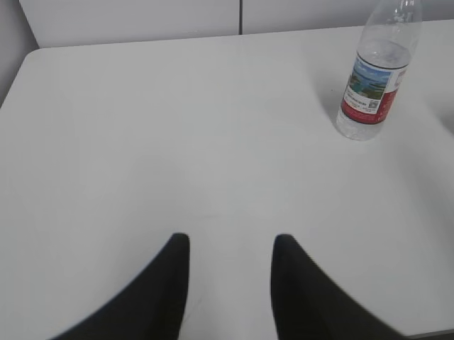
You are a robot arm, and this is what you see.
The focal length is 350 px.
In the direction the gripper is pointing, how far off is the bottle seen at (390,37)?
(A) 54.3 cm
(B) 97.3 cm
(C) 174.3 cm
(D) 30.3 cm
(D) 30.3 cm
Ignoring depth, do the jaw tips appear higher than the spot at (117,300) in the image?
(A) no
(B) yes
(B) yes
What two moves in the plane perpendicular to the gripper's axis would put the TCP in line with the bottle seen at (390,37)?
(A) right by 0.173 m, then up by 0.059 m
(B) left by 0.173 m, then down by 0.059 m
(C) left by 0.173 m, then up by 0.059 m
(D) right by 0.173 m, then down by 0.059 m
(A) right by 0.173 m, then up by 0.059 m
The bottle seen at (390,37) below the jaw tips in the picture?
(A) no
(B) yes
(A) no
